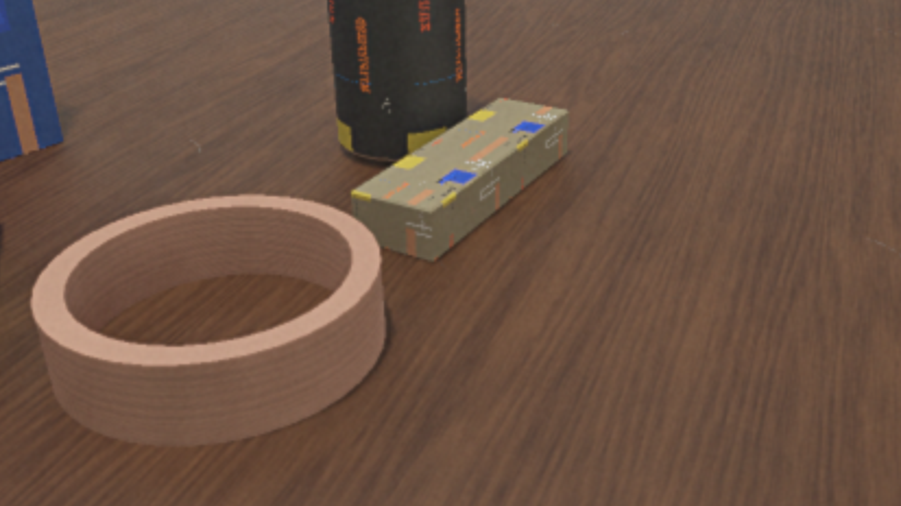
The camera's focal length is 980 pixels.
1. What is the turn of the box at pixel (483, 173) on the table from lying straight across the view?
59°
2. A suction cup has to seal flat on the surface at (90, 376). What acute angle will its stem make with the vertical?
90°
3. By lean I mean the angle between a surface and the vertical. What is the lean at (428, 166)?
90°
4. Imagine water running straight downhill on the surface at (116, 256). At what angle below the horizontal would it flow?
90°
